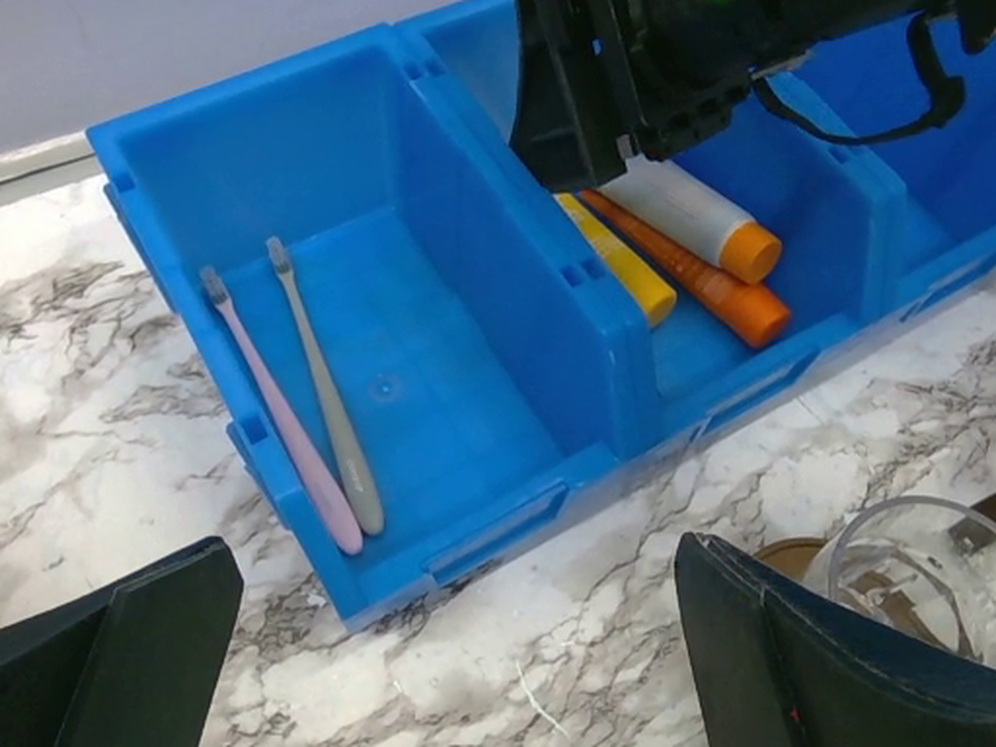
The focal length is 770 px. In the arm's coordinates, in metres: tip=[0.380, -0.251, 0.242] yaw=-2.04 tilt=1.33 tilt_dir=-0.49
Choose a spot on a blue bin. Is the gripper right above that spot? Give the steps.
Blue bin: at (513, 393)
Spot straight below the gripper: (441, 714)
Offset right in the picture ≈ 0.036 m
Offset up in the picture ≈ 0.164 m
Picture right, in the arm's axes = (cos(yaw), sin(yaw)) = (cos(-2.04), sin(-2.04)) = (-0.452, -0.892)
Picture up, in the arm's axes = (-sin(yaw), cos(yaw)) = (0.892, -0.452)
Move = offset right * picture right + offset up * picture up = 0.036 * (-0.452, -0.892) + 0.164 * (0.892, -0.452) = (0.130, -0.106) m
Goal = tip + move = (0.380, -0.251) + (0.130, -0.106) = (0.510, -0.357) m
Distance to move = sqrt(0.130^2 + (-0.106)^2) = 0.168 m
Lined up (within 0.02 m)? 0.168 >= 0.02, so no
